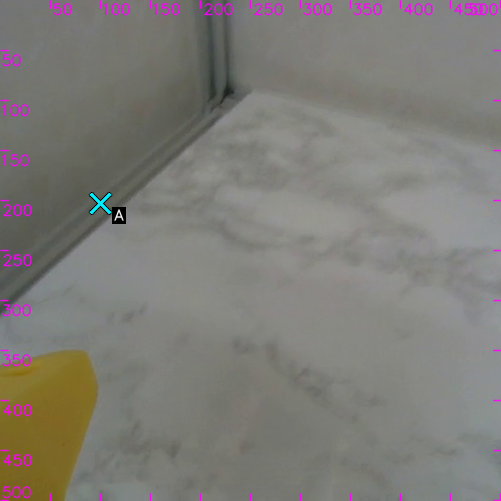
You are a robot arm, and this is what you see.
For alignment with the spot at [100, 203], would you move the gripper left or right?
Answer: Left, I think.
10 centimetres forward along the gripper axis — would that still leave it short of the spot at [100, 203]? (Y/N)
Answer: Y
